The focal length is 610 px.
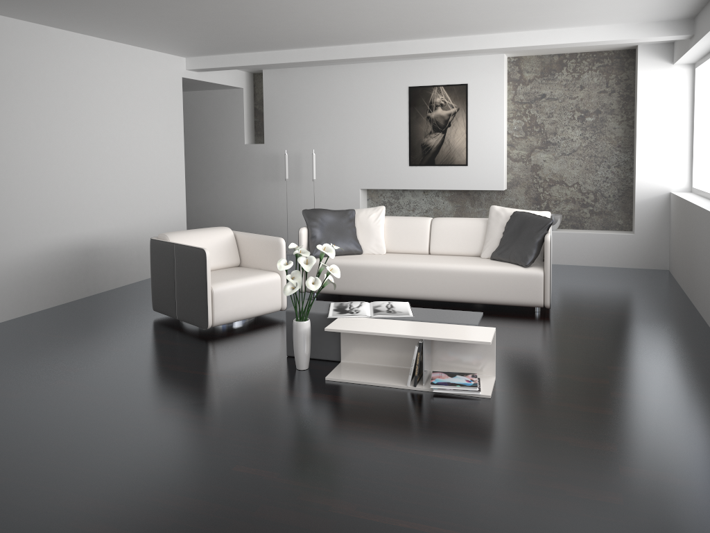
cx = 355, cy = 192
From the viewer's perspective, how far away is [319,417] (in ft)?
10.3

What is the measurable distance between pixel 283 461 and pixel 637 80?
5.90 metres

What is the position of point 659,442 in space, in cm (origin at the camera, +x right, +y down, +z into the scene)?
(141, 115, 282)

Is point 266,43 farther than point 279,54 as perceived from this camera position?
No

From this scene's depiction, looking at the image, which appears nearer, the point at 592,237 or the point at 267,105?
the point at 592,237

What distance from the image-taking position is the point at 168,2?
4610 mm

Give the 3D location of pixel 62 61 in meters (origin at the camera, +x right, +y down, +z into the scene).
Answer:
(-2.67, -1.20, 5.56)

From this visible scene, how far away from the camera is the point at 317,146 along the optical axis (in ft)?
26.9

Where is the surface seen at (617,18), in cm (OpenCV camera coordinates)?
(231, -154, 537)

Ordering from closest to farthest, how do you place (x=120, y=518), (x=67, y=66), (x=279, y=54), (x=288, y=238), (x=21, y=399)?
1. (x=120, y=518)
2. (x=21, y=399)
3. (x=67, y=66)
4. (x=279, y=54)
5. (x=288, y=238)

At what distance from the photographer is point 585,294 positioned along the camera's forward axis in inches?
225

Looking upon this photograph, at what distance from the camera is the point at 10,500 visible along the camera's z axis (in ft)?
7.91

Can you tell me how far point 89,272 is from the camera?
5889 mm

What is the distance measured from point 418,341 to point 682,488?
1.62m

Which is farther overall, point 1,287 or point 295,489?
point 1,287

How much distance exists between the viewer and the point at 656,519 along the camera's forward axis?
2.24m

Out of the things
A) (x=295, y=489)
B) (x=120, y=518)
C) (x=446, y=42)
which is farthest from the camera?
(x=446, y=42)

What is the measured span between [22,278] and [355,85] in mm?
4492

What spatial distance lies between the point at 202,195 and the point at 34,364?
5024 millimetres

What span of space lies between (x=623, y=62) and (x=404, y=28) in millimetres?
2988

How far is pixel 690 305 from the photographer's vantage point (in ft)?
17.3

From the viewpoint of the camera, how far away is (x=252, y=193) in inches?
338

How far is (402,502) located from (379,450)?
1.38ft
